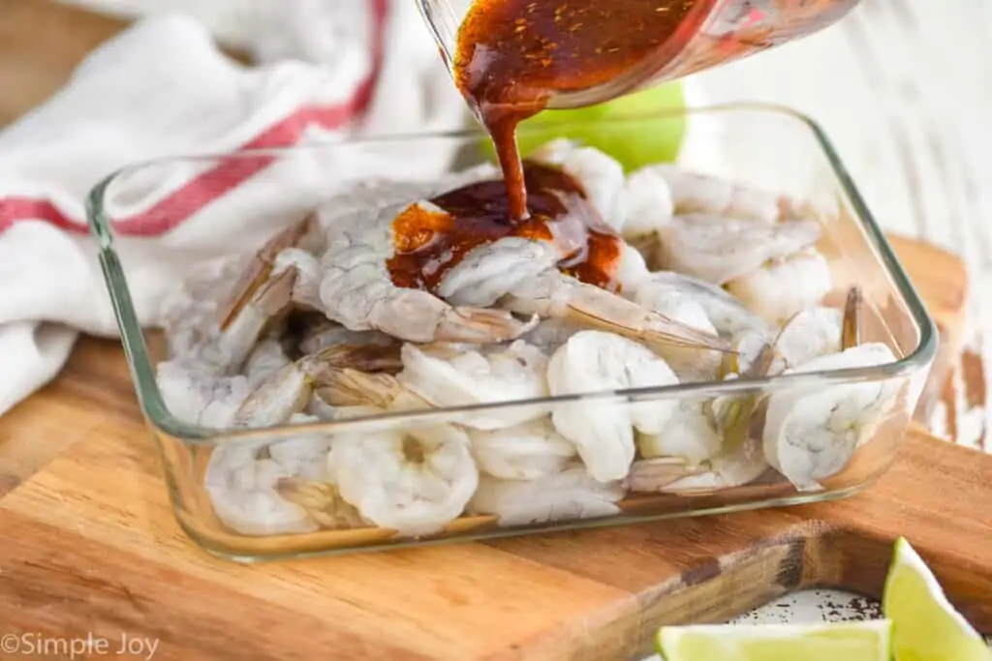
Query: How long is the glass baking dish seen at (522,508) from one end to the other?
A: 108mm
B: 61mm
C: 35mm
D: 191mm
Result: D
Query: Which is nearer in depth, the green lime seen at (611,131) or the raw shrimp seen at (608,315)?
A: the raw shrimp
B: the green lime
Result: A
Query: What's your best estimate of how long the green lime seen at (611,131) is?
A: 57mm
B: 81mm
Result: A
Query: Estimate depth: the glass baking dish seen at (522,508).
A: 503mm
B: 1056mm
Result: A
